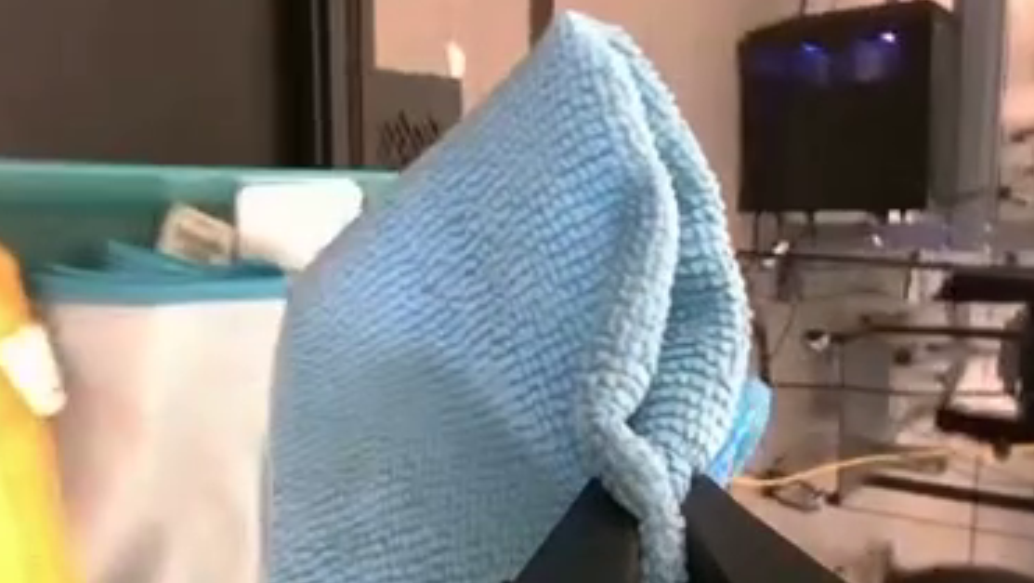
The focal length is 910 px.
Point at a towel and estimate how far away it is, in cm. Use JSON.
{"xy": [514, 350], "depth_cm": 11.5}
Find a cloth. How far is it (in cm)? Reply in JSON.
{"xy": [160, 322], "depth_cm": 23.7}
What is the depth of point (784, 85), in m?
2.403
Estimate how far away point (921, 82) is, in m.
2.192
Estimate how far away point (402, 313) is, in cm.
12.3
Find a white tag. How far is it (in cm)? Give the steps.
Position in the image: (26, 350)
Endpoints: (14, 332), (55, 414)
Apparent size = √((55 − 14)² + (414 − 332)²) = 92 px
True size ≈ 2.2 cm
Distance = focal length × true size / apparent size = 910 × 2.2 / 92 = 21.8 cm
